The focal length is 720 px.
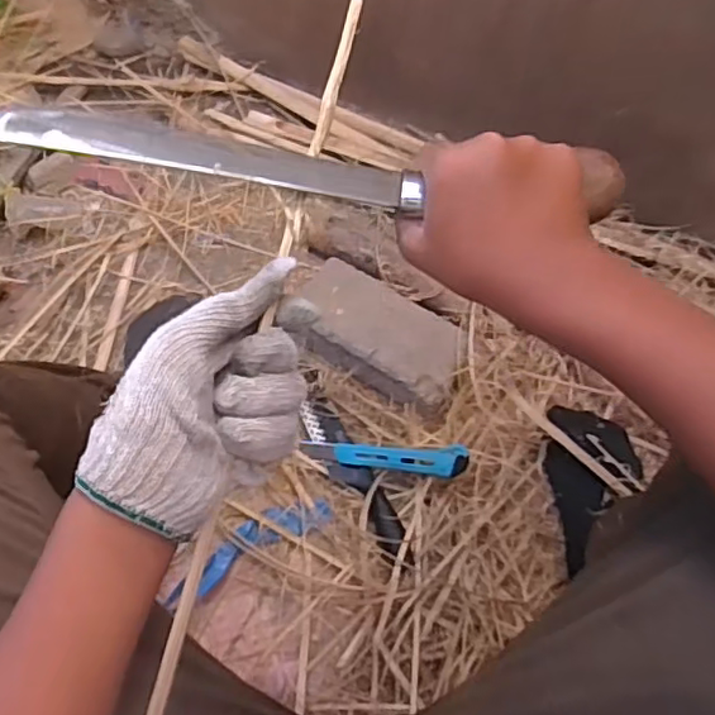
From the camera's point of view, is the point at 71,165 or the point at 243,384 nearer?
the point at 243,384

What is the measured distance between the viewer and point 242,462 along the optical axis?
15.81 inches

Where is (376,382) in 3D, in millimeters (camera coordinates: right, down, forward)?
(20, 28, 872)

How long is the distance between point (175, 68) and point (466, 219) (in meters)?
0.859

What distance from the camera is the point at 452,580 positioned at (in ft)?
2.557

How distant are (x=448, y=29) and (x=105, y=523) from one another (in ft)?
2.535

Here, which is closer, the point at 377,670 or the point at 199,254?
the point at 377,670

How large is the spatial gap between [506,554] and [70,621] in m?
0.543

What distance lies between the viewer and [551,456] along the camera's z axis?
0.837 meters

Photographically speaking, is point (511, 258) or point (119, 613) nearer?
point (119, 613)

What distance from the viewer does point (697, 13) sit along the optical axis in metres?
0.734

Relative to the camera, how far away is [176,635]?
373 mm

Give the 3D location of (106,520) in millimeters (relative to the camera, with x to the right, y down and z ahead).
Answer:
(-123, 79, 348)

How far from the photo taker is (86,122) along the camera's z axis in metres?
0.418

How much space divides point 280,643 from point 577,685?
1.387ft

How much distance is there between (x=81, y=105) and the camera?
3.249 ft

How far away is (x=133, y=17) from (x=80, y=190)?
13.29 inches

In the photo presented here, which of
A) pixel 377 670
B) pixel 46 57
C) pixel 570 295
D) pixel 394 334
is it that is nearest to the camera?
pixel 570 295

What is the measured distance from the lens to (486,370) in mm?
865

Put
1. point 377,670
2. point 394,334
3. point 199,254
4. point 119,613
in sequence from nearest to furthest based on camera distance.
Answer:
point 119,613
point 377,670
point 394,334
point 199,254

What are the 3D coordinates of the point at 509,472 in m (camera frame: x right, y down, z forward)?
(0.165, 0.125, 0.836)

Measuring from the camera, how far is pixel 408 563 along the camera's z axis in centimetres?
77.7

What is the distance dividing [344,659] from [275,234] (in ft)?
1.758
